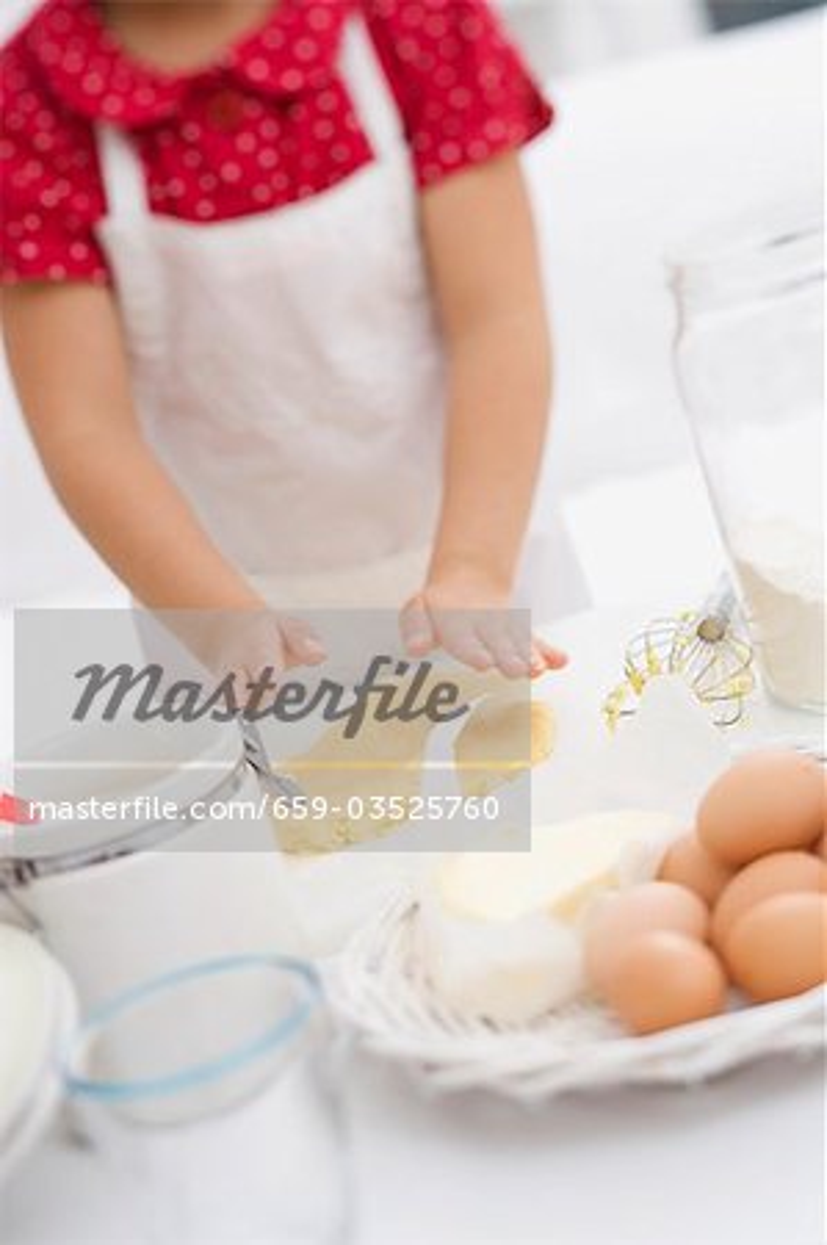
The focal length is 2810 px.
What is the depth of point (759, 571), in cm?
147.0
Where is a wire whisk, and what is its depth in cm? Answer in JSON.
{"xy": [692, 659], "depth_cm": 149.7}
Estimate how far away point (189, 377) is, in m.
1.950
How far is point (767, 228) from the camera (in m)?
1.430
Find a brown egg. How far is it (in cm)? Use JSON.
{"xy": [640, 922], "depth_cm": 114.7}
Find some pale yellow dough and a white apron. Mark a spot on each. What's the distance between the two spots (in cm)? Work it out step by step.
Pale yellow dough: pixel (405, 762), depth ~ 139.2 cm
White apron: pixel (294, 369), depth ~ 195.3 cm
Offset in the image plane ~ 25.7 cm
Depth offset = 195.3 - 139.2 = 56.1 cm
Straight-line distance = sqrt(offset in the image plane**2 + depth offset**2) = sqrt(25.7**2 + 56.1**2) = 61.7 cm
